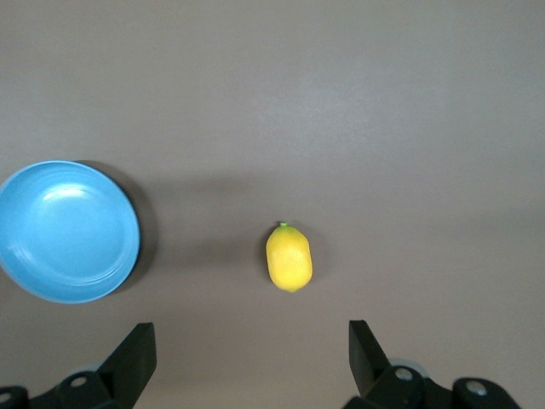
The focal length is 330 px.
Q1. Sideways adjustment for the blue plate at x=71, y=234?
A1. left 0.276 meters

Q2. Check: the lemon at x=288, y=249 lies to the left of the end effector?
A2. no

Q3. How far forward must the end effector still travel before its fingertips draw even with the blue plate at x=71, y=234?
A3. 0.304 meters

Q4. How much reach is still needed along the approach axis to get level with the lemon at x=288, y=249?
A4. 0.254 meters

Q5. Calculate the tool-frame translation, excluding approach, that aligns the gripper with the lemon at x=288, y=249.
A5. right 0.030 meters, down 0.025 meters

